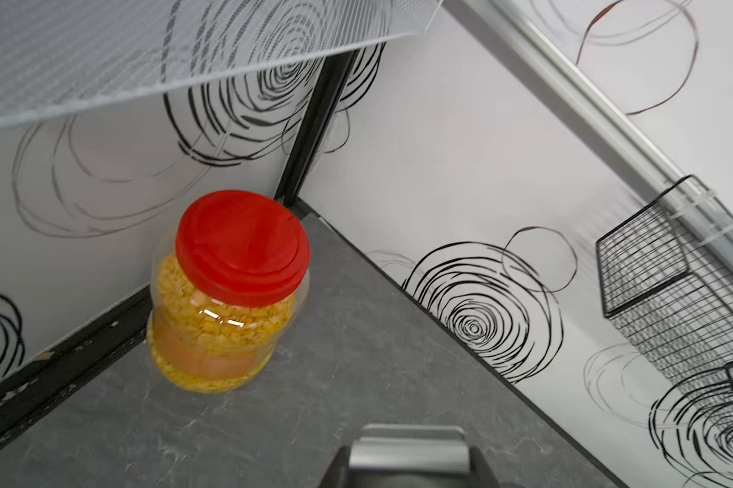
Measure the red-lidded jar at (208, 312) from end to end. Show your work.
True size ≈ 21.3 cm
Endpoints: (168, 378), (276, 202)
Apparent size = √((276 − 168)² + (378 − 202)²) = 206 px
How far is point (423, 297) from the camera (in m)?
0.697
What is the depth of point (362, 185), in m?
0.629
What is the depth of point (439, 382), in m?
0.592
